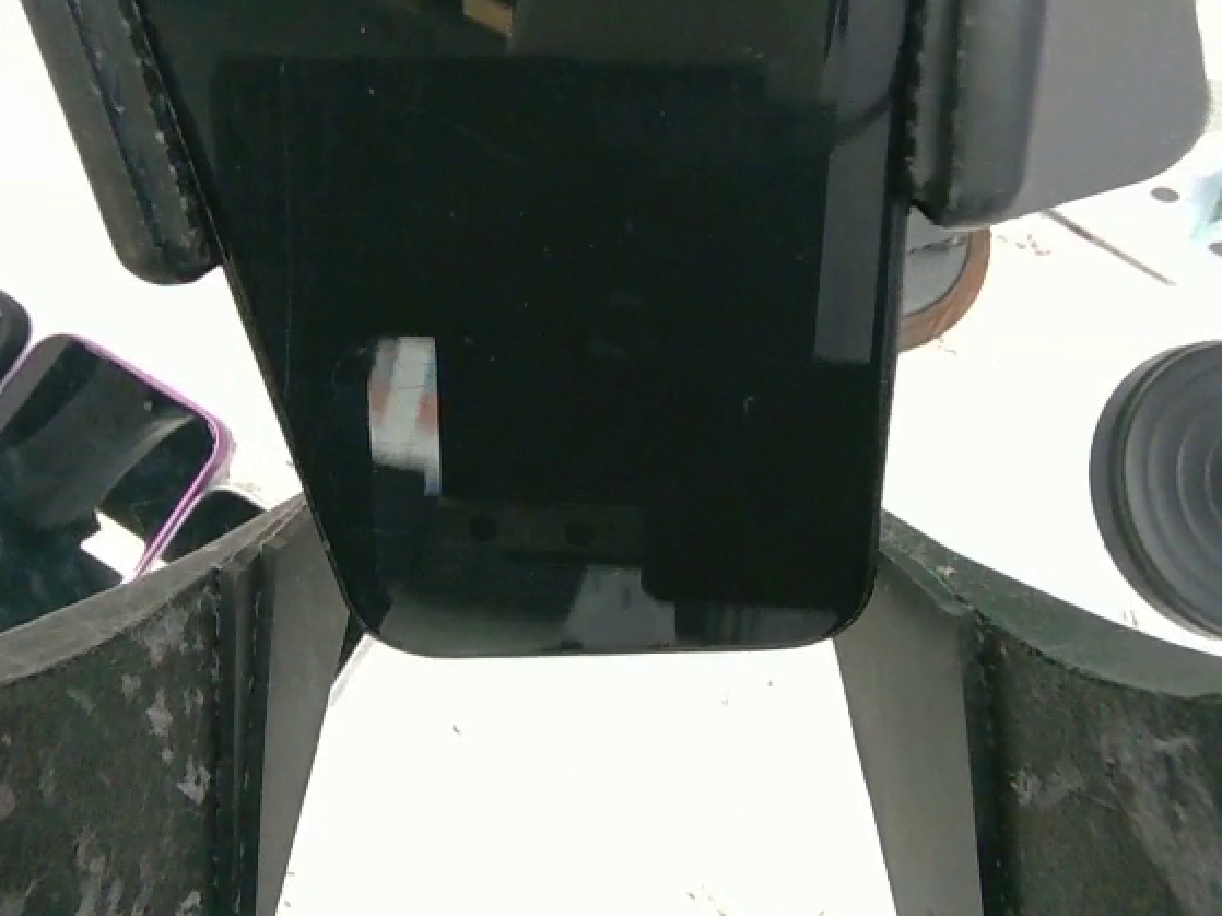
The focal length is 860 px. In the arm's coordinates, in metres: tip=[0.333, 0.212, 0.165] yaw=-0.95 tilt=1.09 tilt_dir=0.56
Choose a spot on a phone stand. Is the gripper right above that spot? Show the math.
Phone stand: at (1199, 462)
Going straight down, the gripper lands at: (580, 509)
Error right in the picture ≈ 0.232 m
Error up in the picture ≈ 0.027 m
Picture right, in the arm's axes = (cos(yaw), sin(yaw)) = (cos(-0.95), sin(-0.95)) = (0.582, -0.813)
Picture up, in the arm's axes = (-sin(yaw), cos(yaw)) = (0.813, 0.582)
Move = error right × picture right + error up × picture up = 0.232 × (0.582, -0.813) + 0.027 × (0.813, 0.582) = (0.157, -0.173) m
Goal = tip + move = (0.333, 0.212) + (0.157, -0.173) = (0.490, 0.039) m
Distance to move = √(0.157² + (-0.173)²) = 0.234 m
Lined up (within 0.02 m)? 0.234 ≥ 0.02, so no
